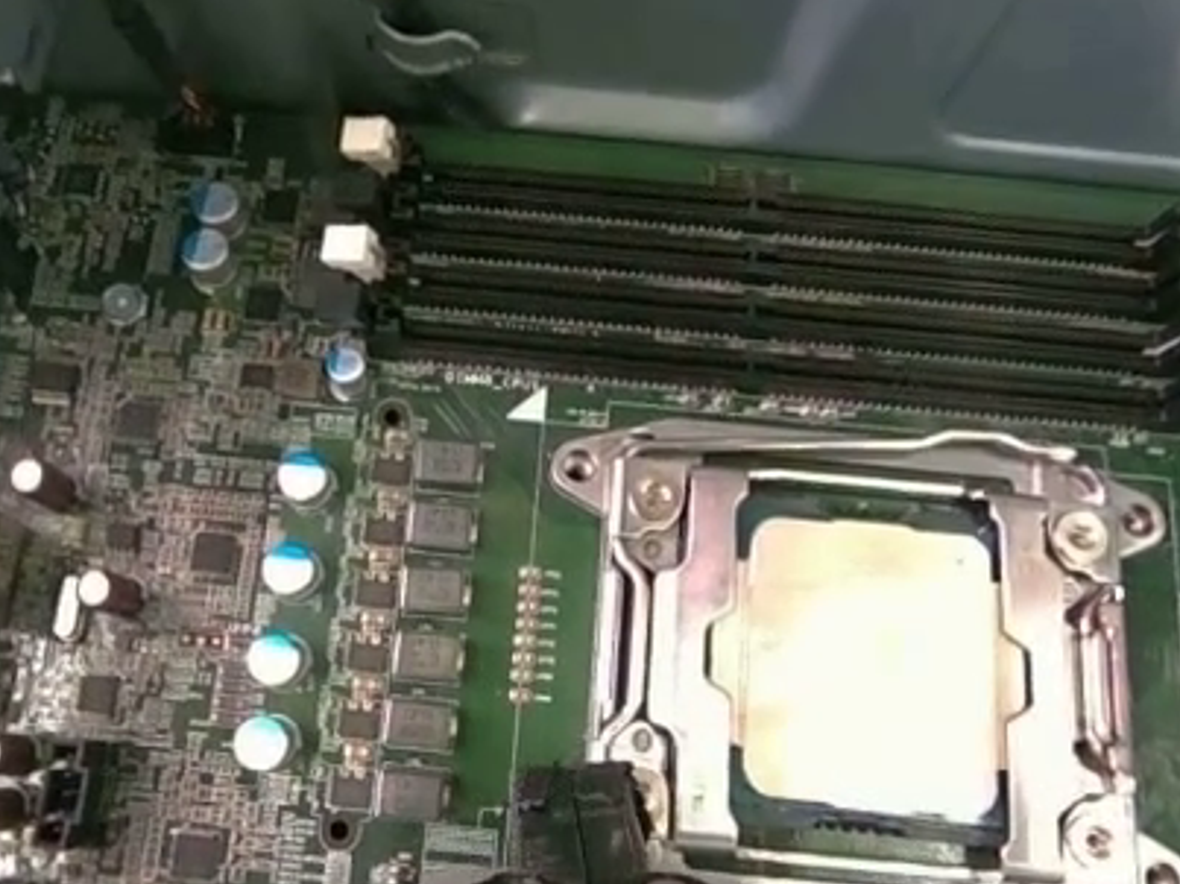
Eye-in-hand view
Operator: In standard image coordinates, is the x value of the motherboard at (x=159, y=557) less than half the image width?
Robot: Yes
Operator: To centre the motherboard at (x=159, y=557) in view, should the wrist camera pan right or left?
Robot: Left
